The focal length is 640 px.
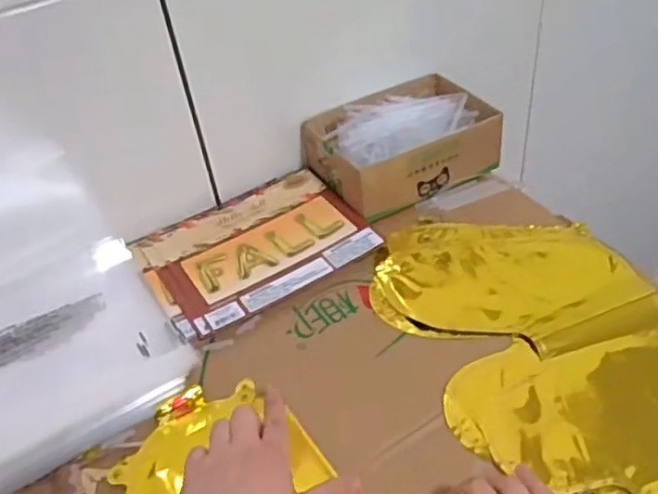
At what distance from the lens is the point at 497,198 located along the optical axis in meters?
0.68

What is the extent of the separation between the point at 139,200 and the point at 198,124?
0.319ft

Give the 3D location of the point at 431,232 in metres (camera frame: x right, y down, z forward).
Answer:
(0.104, -0.015, 0.654)

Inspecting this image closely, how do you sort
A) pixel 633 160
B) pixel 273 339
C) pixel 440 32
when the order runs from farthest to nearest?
pixel 633 160 → pixel 440 32 → pixel 273 339

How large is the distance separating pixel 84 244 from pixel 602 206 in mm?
1168

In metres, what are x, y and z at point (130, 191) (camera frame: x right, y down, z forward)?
(-0.199, -0.055, 0.644)

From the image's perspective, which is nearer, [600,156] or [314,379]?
[314,379]

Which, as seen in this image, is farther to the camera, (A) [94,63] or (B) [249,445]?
(A) [94,63]

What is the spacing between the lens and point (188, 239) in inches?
26.71

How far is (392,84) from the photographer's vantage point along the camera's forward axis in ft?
2.54

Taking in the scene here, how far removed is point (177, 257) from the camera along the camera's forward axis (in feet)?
2.15

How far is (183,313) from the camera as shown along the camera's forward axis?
1.960 ft

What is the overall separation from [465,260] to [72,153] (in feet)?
1.25

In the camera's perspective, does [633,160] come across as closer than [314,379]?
No

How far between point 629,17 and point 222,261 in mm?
1017

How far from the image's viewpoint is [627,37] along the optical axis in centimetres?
124.1

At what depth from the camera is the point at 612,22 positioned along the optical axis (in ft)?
4.13

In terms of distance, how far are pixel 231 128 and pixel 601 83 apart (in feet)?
3.04

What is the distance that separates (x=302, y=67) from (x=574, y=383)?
435 mm

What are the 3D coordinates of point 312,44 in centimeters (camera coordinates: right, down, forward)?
(-1.8, -22.2, 70.0)

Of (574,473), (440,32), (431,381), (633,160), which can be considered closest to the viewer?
(574,473)

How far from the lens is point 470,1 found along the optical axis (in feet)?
2.45

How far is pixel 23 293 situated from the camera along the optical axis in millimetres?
594
